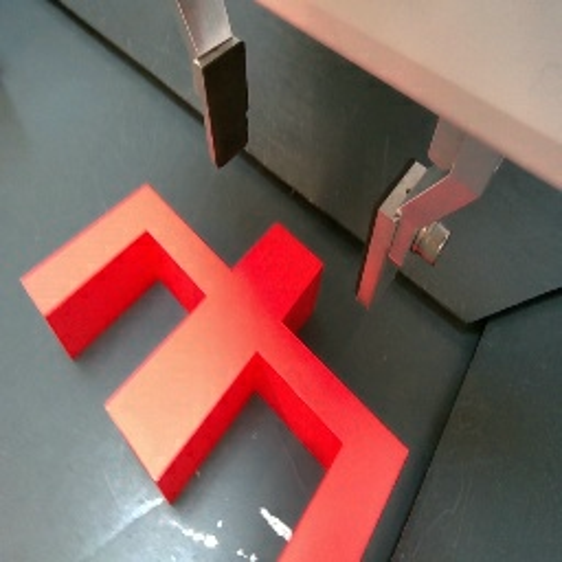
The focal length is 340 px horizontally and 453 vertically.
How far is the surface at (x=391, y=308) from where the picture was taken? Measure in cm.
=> approx. 19.3 cm
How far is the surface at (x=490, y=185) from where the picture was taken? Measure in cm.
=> approx. 17.6 cm
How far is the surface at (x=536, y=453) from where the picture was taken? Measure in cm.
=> approx. 12.7 cm
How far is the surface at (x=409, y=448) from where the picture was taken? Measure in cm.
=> approx. 15.8 cm
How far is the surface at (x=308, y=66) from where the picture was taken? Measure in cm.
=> approx. 21.2 cm
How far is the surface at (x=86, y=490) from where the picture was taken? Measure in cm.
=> approx. 14.0 cm
